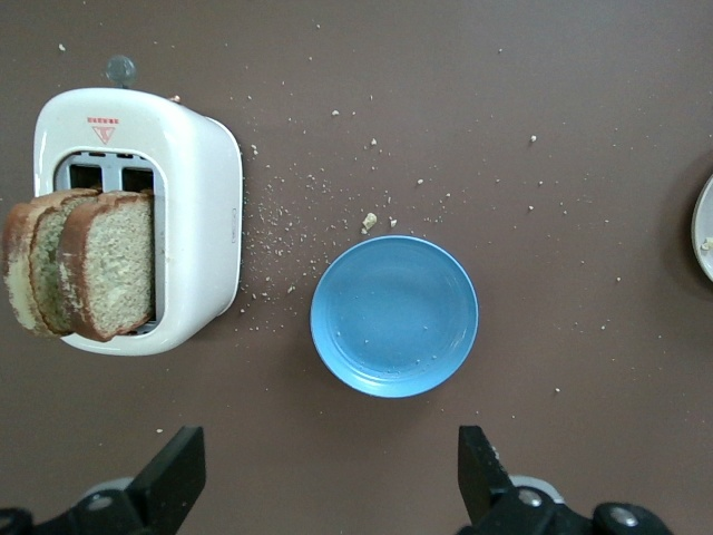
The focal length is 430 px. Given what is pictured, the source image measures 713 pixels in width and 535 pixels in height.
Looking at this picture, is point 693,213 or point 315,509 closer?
point 693,213

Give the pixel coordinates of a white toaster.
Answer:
(199,188)

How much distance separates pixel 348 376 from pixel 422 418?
0.119 m

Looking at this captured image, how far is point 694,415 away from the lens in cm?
56.2

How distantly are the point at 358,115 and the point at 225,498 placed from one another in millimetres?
517

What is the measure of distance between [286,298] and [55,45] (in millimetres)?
375

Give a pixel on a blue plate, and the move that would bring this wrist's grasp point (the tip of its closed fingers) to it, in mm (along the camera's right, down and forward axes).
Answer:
(394, 317), offset (52, -8, 361)

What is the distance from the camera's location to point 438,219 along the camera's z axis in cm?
51.0

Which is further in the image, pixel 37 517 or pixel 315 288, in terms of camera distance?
pixel 37 517

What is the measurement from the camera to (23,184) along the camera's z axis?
493mm

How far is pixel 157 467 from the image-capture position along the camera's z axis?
12.0 centimetres

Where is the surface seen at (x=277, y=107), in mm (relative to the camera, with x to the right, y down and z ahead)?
(-93, -185, 484)

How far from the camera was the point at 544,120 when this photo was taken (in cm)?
49.2

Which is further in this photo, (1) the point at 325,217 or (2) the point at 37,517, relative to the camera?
(2) the point at 37,517

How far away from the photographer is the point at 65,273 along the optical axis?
10.98 inches

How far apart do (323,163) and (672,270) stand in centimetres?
44.5

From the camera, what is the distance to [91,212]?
28.5cm

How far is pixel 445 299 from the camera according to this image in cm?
51.7

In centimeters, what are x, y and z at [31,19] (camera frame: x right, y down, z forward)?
(-35.4, -27.2, 46.3)
